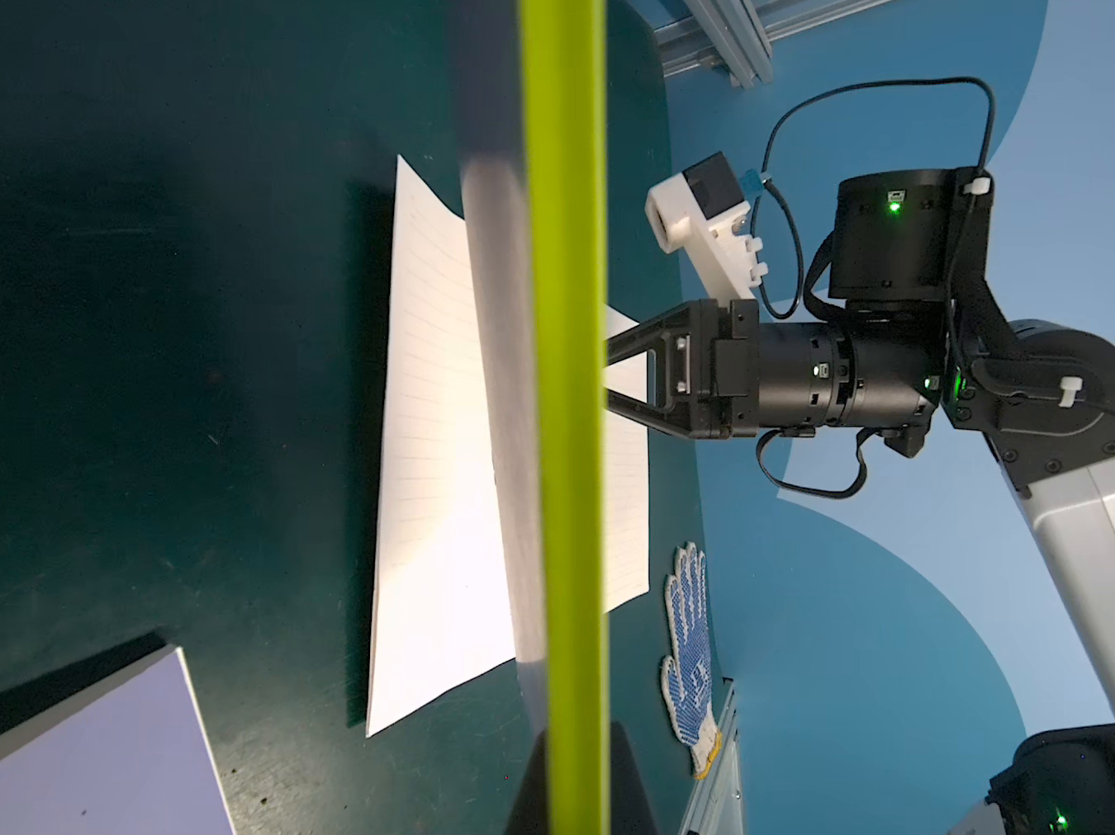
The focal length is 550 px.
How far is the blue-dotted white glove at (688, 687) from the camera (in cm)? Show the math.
Real span ≈ 21.9 cm
Edges: (676, 556), (697, 779)
Span in the image = √((697 − 676)² + (779 − 556)²) = 224 px
Depth = focal length × real span ÷ span in the image = 550 × 21.9 ÷ 224 = 53.8 cm
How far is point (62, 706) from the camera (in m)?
0.134
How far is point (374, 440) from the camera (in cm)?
22.0
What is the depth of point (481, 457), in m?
0.273
